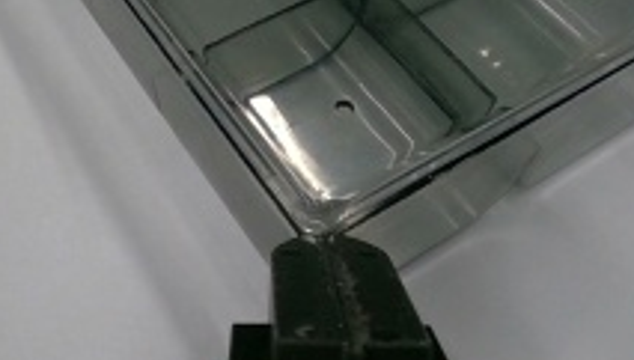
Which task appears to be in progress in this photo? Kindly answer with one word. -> Grasping
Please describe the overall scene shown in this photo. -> A transparent, grey-tinted plastic container with internal dividers rests on a plain, pale surface. Its near corner meets a pair of black jaws that extend upward from the lower edge of the frame. Light reflects brightly off the glossy plastic, and the image is somewhat blurry.
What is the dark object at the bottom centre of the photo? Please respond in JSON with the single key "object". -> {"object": "gripper"}
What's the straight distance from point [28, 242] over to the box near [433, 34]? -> About 12.3 cm, straight-line.
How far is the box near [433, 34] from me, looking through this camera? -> Around 19.0 cm.
